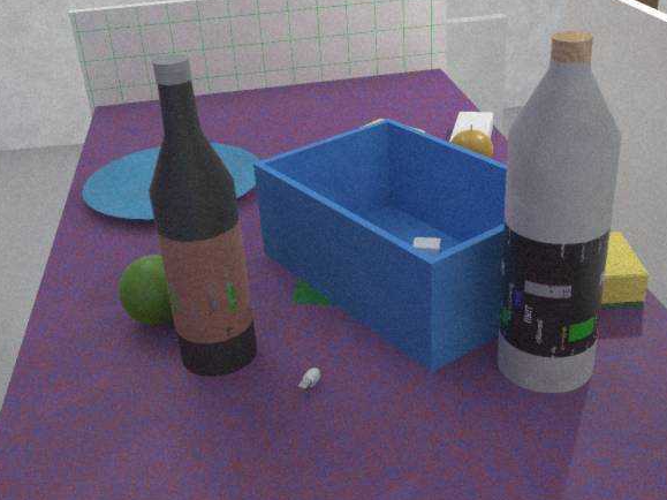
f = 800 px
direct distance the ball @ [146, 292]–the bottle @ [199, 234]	14.6 cm.
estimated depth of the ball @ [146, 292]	80.6 cm.
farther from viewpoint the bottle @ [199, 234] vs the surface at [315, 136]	The surface at [315, 136].
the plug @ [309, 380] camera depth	74.1 cm.
